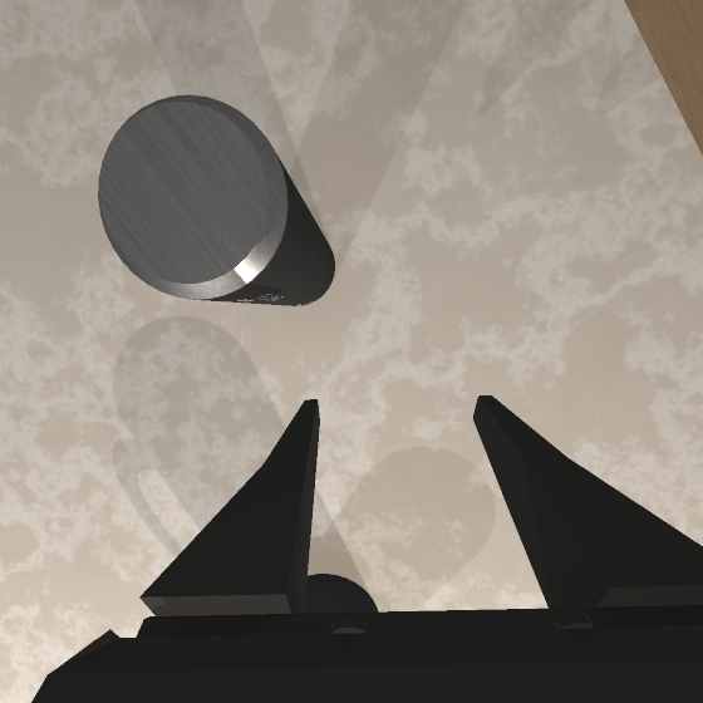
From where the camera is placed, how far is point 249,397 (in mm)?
228

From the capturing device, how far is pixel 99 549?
9.88 inches

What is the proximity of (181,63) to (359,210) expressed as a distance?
14.7cm

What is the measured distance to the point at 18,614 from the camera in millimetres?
263

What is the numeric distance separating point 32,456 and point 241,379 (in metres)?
0.181

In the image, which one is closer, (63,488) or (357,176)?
(357,176)

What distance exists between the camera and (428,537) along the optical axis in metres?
0.235

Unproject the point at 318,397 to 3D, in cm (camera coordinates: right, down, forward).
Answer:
(-2.4, 3.3, 22.5)

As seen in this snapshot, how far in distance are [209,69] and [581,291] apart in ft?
0.927

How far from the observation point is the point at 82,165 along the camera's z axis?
21.3 cm

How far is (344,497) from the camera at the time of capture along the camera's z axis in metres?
0.234

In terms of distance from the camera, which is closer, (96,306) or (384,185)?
(384,185)

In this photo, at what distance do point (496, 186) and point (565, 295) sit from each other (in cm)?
8.5

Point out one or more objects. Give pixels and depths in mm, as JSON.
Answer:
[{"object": "can", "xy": [210, 209], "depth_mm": 81}]

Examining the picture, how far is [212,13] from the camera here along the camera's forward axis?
196 millimetres

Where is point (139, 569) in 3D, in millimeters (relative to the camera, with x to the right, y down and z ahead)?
(-170, 176, 251)

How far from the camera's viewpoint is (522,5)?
0.187m

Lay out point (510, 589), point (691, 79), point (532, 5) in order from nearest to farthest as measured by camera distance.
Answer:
point (532, 5), point (510, 589), point (691, 79)
